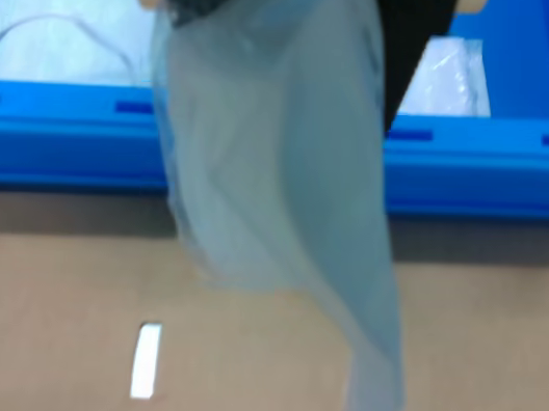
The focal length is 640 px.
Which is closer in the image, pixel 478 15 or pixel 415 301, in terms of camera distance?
pixel 415 301

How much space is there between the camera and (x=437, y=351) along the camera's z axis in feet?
0.81

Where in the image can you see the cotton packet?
(275,189)

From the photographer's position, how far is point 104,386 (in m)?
0.23

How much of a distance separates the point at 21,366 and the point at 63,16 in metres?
0.15

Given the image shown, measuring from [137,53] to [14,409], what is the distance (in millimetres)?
151

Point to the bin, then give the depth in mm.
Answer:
(524, 156), 227 mm

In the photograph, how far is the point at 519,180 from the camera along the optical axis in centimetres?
23.6

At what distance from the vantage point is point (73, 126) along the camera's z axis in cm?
22.2

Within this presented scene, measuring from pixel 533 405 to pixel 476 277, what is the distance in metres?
0.05

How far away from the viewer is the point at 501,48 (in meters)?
0.32

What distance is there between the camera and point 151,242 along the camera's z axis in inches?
10.35

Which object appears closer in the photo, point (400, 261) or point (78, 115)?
point (78, 115)

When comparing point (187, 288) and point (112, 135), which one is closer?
point (112, 135)

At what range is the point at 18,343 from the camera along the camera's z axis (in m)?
0.24

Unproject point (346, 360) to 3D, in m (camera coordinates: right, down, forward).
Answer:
(0.027, 0.058, 0.241)

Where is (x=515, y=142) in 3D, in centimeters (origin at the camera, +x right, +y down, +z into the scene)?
(8.5, -2.2, 22.8)

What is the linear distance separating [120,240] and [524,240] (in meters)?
0.17

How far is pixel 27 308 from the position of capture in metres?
0.24
